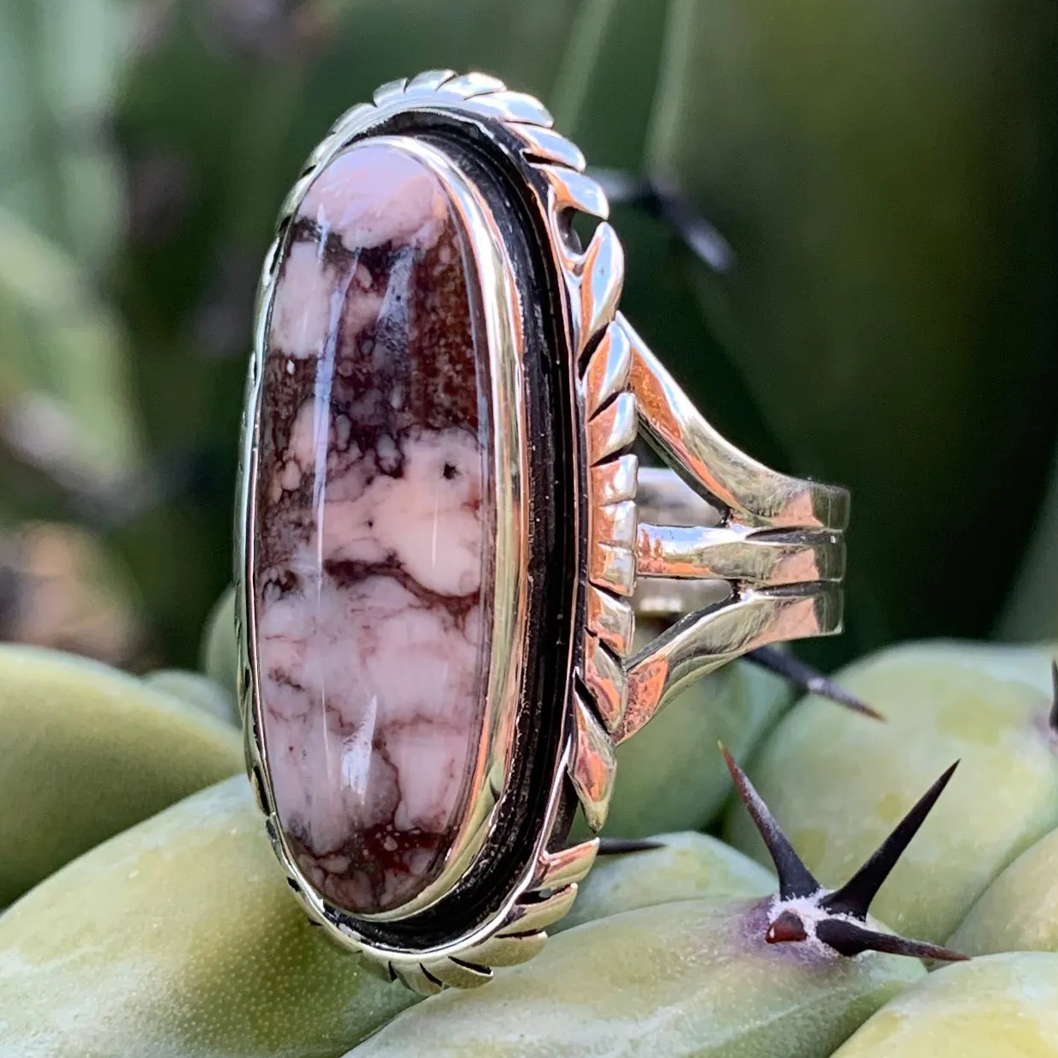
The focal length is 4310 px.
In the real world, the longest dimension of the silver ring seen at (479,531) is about 3.2 centimeters.
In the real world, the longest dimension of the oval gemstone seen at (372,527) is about 2.8 centimeters.
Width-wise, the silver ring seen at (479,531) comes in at 2.2 centimeters.
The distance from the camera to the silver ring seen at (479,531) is 15.2 centimeters.
